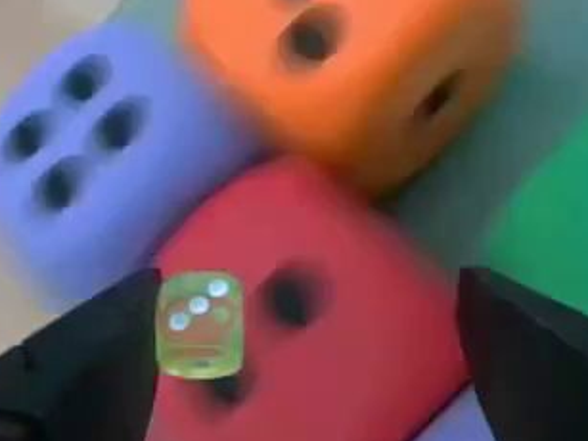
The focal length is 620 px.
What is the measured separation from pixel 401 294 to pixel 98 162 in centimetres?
9.7

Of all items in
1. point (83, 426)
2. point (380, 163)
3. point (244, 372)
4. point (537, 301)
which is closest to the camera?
point (83, 426)

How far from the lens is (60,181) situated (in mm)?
187

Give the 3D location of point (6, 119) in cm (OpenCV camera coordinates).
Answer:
(-10.1, -3.5, 20.8)

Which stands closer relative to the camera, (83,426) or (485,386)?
(83,426)

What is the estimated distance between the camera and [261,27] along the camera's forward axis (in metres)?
0.176

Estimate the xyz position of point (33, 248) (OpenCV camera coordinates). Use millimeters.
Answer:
(-80, 9, 184)

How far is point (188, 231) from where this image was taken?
175 millimetres

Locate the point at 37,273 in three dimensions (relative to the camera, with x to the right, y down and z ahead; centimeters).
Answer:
(-7.7, 1.6, 18.0)

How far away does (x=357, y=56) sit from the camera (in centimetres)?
16.2

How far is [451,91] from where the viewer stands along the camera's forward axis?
18.9cm

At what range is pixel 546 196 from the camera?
0.143 m

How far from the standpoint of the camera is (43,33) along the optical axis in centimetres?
33.5

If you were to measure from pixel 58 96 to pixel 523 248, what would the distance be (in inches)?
5.91

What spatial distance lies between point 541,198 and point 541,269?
0.64 inches

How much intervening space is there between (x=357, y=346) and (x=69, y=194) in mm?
98

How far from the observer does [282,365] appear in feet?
0.506

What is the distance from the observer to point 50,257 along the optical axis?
179mm

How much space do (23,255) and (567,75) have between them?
0.193 m

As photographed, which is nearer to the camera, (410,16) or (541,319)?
(541,319)

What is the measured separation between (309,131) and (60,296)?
0.088 metres

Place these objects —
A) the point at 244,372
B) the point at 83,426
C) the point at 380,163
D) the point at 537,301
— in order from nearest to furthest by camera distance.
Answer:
the point at 83,426, the point at 537,301, the point at 244,372, the point at 380,163

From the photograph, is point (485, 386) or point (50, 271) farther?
point (50, 271)
